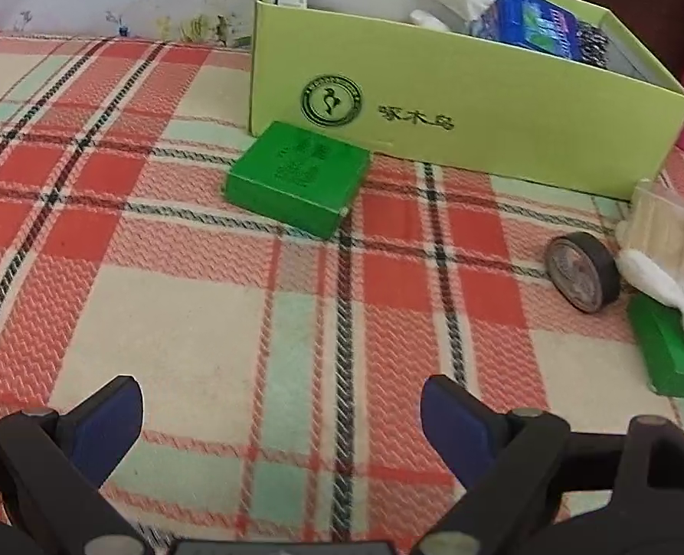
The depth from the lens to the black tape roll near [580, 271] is 280 mm.
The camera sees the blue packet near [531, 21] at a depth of 297 mm.
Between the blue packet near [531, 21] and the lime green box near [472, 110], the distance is 66 mm.
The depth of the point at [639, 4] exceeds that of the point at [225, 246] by 145 mm.
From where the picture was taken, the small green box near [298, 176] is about 283 mm away.
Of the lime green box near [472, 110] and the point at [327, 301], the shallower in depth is the point at [327, 301].
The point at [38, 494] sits 67 mm from the camera.
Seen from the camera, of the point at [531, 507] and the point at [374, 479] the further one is the point at [374, 479].
